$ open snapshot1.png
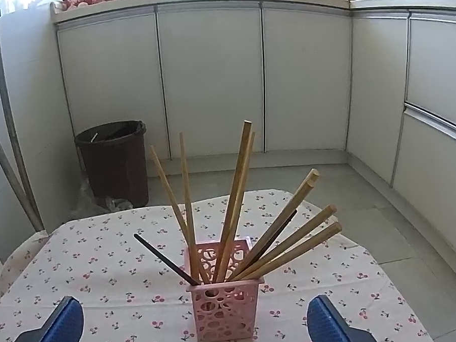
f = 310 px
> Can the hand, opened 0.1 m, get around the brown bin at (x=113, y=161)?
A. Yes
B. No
B.
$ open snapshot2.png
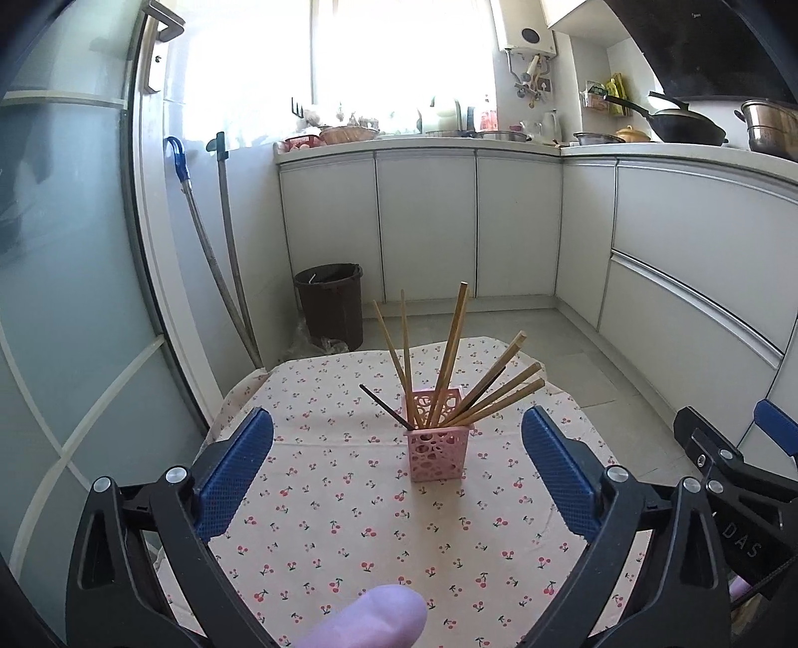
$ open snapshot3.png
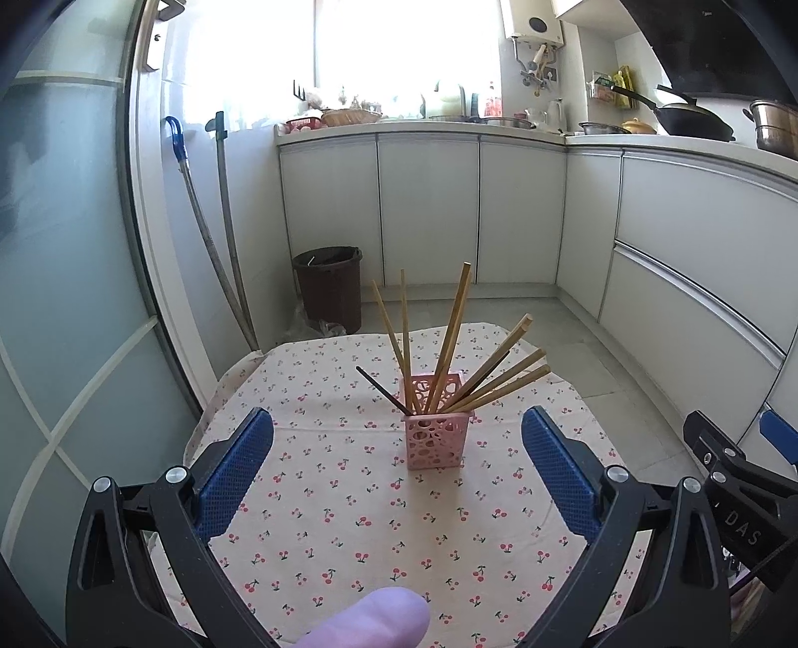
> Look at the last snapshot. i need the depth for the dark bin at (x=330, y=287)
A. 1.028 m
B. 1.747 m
A.
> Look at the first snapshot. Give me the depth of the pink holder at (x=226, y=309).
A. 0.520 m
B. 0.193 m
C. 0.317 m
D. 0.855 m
C.
